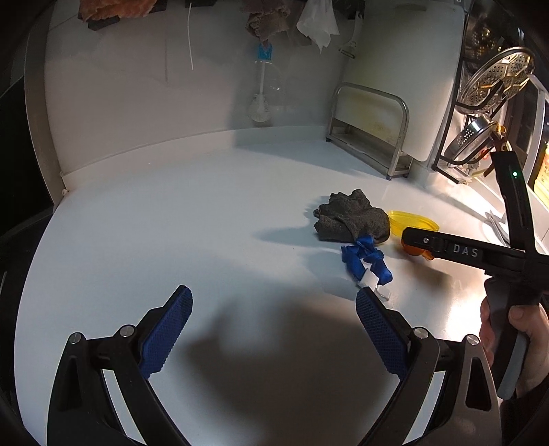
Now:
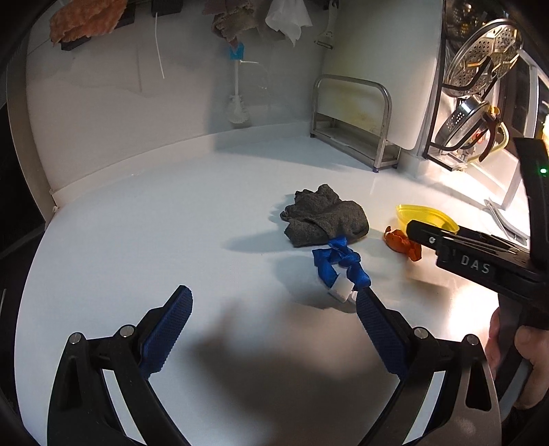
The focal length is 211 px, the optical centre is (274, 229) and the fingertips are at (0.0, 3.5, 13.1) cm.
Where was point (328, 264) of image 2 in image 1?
[357, 259]
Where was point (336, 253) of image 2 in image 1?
[362, 250]
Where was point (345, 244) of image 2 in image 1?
[372, 242]
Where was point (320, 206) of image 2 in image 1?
[351, 208]
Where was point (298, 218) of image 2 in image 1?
[329, 215]
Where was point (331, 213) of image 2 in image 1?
[359, 217]
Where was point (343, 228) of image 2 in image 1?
[367, 232]
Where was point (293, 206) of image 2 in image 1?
[326, 205]
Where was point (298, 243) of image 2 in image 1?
[324, 236]
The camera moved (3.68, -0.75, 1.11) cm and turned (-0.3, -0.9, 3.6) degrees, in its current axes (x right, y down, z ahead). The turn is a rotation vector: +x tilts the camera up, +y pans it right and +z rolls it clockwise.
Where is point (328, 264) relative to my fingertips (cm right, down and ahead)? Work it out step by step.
Match in image 1: (357, 259)
Lens distortion: too large to triangulate
Depth by eye: about 17.5 cm
Right of the camera: about 4.6 cm
Down from the camera: about 3.0 cm
From the fingertips = (right, down, depth) - fingertips = (4.6, 3.0, 17.5) - (0.0, 3.5, 13.1) = (4.6, -0.5, 4.4) cm
Would the fingertips close on that exact spot? no
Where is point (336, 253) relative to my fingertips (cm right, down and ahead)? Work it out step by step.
Match in image 1: (362, 250)
Lens distortion: too large to triangulate
Depth by eye: about 18.3 cm
Right of the camera = (x - centre x) * depth / focal length = (336 - 274) * 18.3 / 211 = 5.4 cm
Down from the camera = (y - centre y) * depth / focal length = (253 - 229) * 18.3 / 211 = 2.1 cm
From the fingertips = (right, down, depth) - fingertips = (5.4, 2.1, 18.3) - (0.0, 3.5, 13.1) = (5.4, -1.4, 5.2) cm
Would the fingertips close on that exact spot? no
